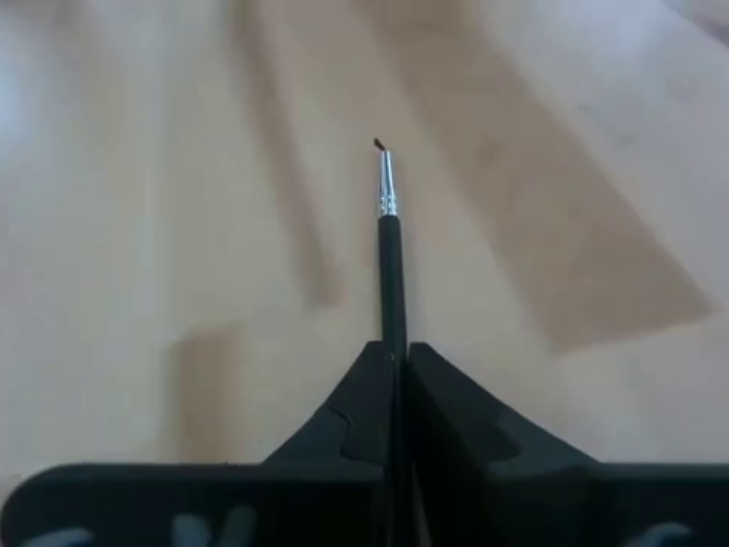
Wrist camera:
Prompt: Which would the camera see as farther away: pixel (x=556, y=98) or pixel (x=228, y=523)?
Response: pixel (x=556, y=98)

Prompt: Estimate how far from the lens pixel (x=419, y=38) is.
Response: 17.8 cm

Prompt: Find the real distance, not the image one, between pixel (x=228, y=523) and pixel (x=22, y=245).
Response: 12.1 cm

Prompt: how far is pixel (x=324, y=47) from pixel (x=419, y=38) in real life
Response: 3.5 cm

Prompt: how far away is pixel (x=324, y=47) from the camera in this shot
Response: 17.6 cm

Prompt: Who's closer to the camera, pixel (x=661, y=157) or pixel (x=198, y=278)?
Response: pixel (x=198, y=278)

